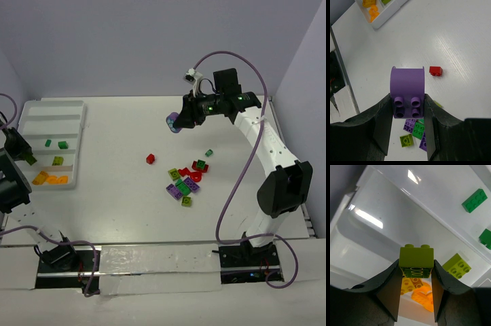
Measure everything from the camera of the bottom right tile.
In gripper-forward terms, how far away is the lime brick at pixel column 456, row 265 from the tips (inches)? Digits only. 1.3
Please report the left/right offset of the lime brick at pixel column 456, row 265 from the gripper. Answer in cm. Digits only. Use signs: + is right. +6.3
